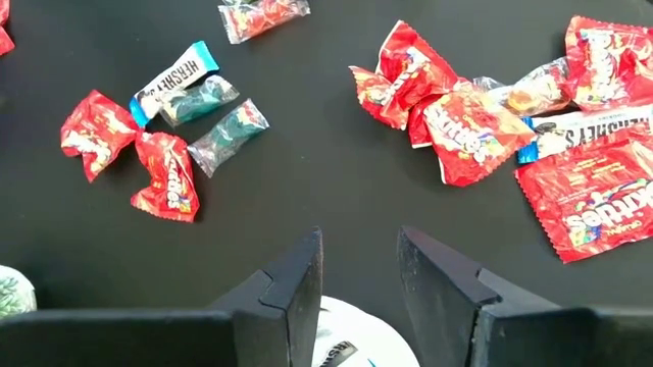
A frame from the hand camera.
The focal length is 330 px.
From the jaws, the red sweet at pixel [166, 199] is off to the left as seen in the photo.
Left/right direction to push the red candy packet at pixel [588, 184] to the red sweet: left.
